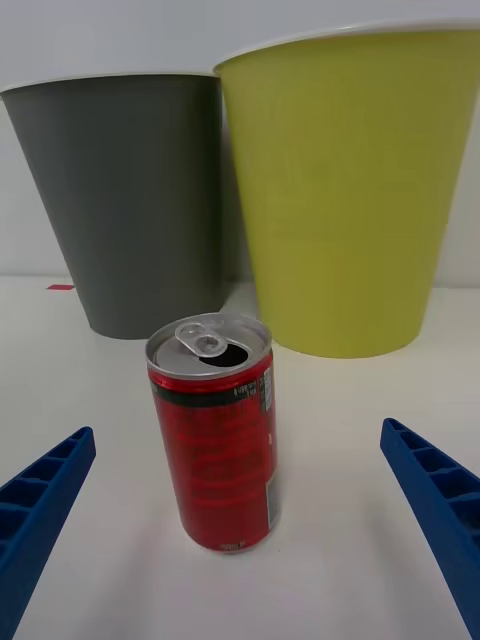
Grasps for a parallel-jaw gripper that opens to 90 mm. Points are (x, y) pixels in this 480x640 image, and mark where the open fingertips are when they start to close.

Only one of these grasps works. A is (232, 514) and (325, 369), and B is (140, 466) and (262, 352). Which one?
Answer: B

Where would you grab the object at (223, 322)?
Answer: [[130, 411], [297, 388]]

